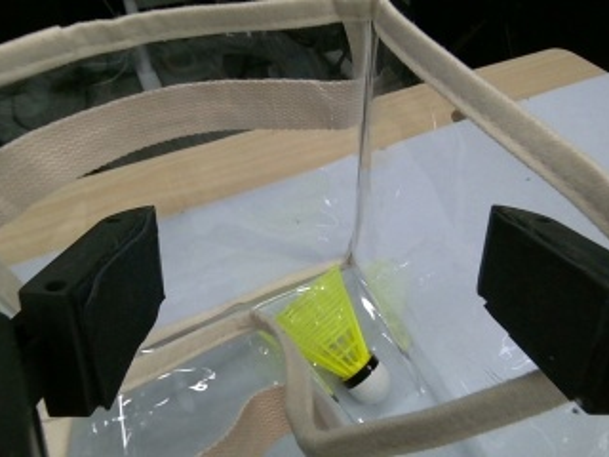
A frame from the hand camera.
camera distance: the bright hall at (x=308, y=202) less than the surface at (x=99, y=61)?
There isn't a bright hall in this view.
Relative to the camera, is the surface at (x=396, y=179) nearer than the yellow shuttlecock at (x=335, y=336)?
Nope.
